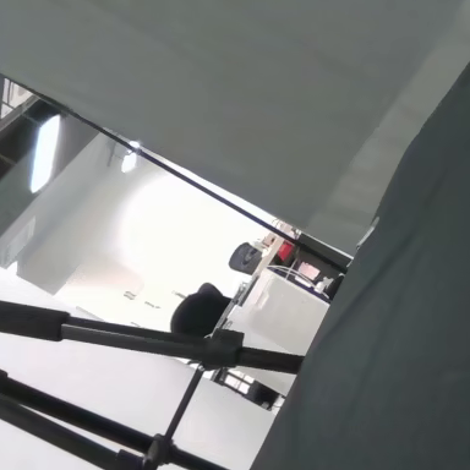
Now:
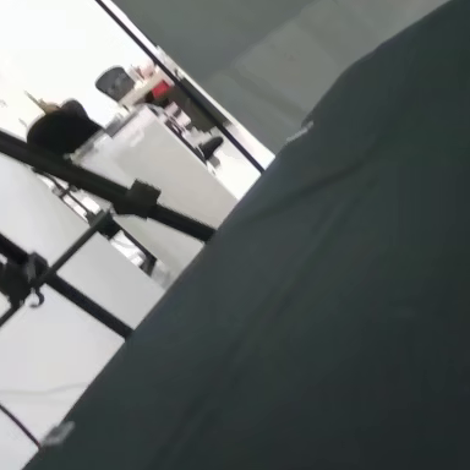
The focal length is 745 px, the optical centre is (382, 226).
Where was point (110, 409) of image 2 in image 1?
out of view
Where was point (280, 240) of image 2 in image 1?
[351, 343]
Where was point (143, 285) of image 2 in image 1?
hidden
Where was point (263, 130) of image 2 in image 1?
hidden
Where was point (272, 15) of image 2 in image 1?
[348, 143]
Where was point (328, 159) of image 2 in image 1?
[390, 245]
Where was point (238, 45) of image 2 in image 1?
[326, 182]
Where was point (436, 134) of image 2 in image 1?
out of view
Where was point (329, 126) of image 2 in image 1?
[390, 214]
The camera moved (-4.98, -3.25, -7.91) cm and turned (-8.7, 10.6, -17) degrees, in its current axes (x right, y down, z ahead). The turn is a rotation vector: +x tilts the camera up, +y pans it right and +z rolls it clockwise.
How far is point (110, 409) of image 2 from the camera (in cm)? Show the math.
In image 1: out of view, so can't triangulate
Depth ≈ 57.1 cm
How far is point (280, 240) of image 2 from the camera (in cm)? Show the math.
In image 1: (351, 343)
Lens distortion: small
Without the rotation = (351, 343) rotated by (8.7, -10.6, 17) degrees = (196, 197)
Shift in x = 196 − 280 = -84 px
Pixels from centre = 196 − 382 = -186 px
Depth = (focal length × move right − pixels from centre × move ahead) ÷ shift = (745 × (-4.98) − (-186) × (-7.91)) ÷ (-84) = (-3710.1 − 1471.26) ÷ (-84) = -5181.36 ÷ (-84) = 61.7 cm
